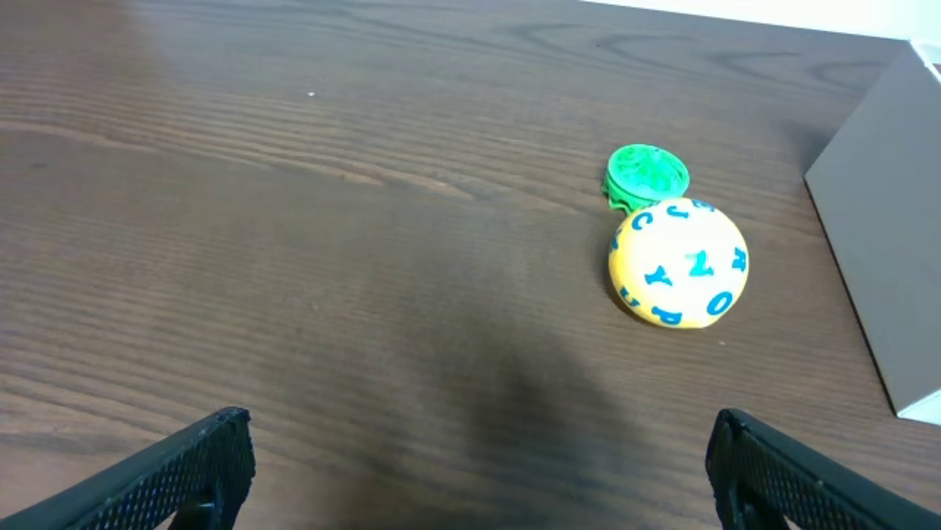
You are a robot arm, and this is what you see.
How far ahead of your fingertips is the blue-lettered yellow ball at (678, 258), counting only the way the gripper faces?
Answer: 4.9 in.
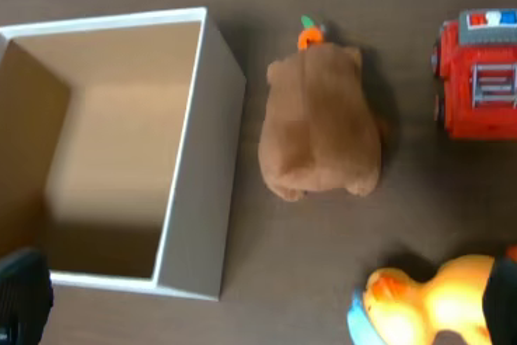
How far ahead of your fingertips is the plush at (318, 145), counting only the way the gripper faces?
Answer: 7.3 in.
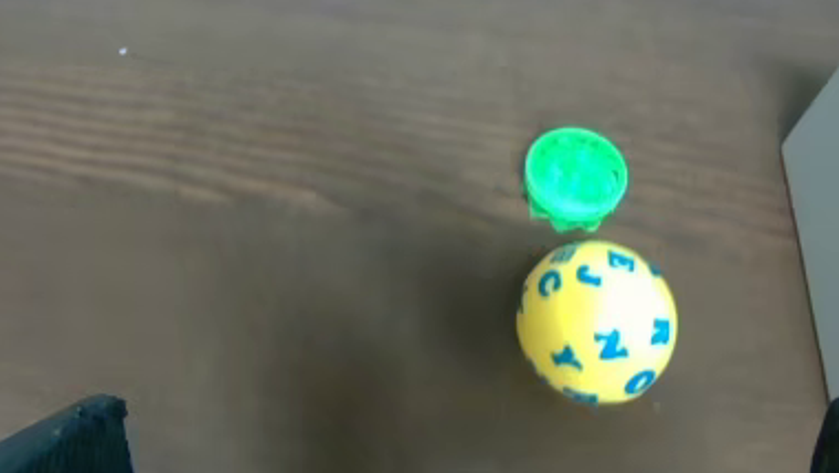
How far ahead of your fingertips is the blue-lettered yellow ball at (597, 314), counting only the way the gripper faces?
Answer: 6.0 in.
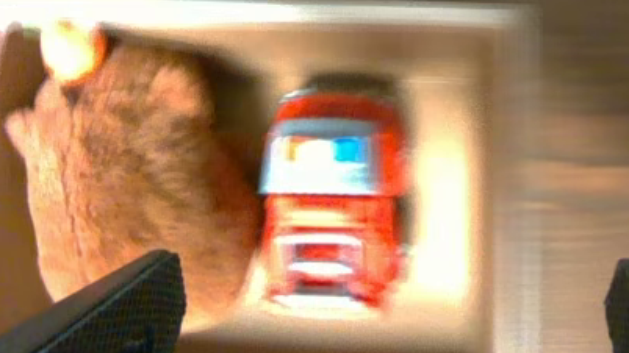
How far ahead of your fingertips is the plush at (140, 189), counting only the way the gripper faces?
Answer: 2.7 in.
